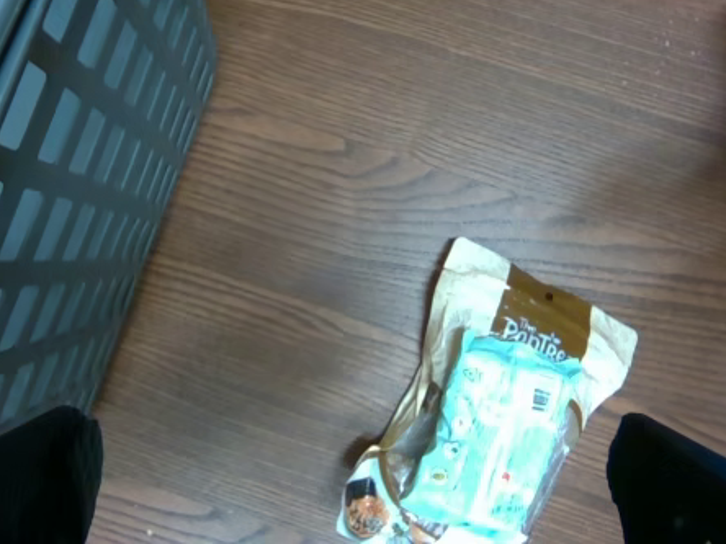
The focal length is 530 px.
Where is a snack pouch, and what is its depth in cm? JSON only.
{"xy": [527, 350], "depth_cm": 34.8}
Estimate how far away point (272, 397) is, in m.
0.39
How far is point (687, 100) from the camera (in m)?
0.40
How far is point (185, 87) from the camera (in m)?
0.32
